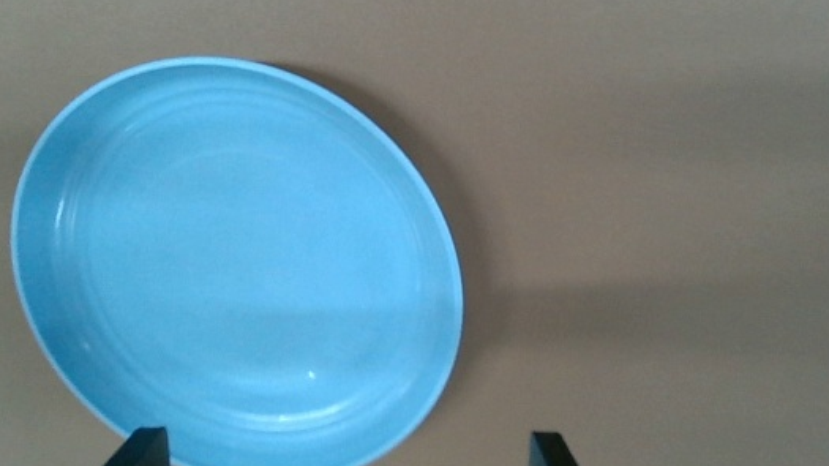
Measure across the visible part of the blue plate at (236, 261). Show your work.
Actual span ≈ 19.9 cm
Edge pixels: (31, 157), (446, 382)
Apparent span = √((446 - 31)² + (382 - 157)²) = 472 px
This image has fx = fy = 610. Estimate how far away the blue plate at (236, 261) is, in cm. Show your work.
Distance from the camera = focal length · actual span / apparent span = 610 · 19.9 / 472 = 25.7 cm
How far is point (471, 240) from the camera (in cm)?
26.3
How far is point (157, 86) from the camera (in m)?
0.25
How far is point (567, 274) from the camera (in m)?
0.26
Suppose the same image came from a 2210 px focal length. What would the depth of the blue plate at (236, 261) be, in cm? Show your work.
Distance from the camera = focal length · actual span / apparent span = 2210 · 19.9 / 472 = 93.2 cm
